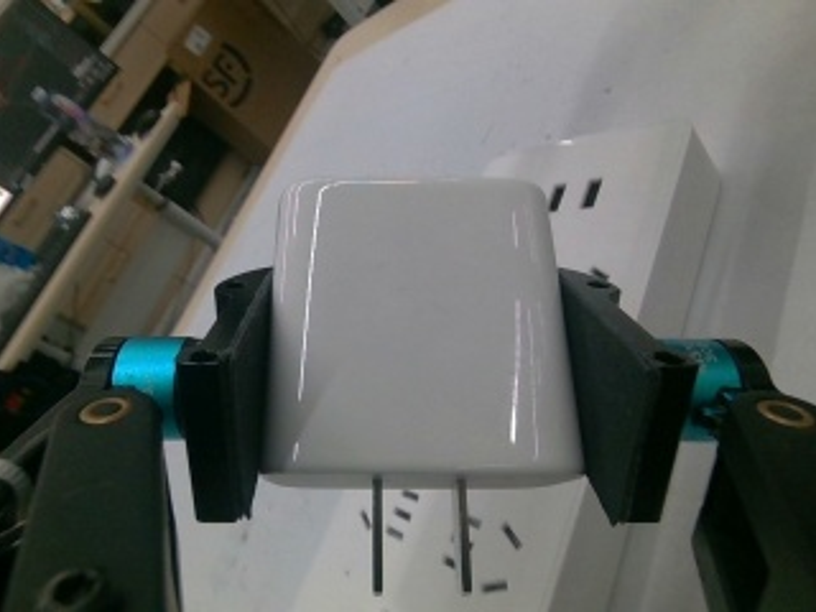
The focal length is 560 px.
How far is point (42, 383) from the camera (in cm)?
243.6
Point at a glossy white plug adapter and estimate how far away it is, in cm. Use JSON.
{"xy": [419, 386], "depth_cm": 7.4}
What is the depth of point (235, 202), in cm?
270.2
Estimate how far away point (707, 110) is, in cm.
21.5
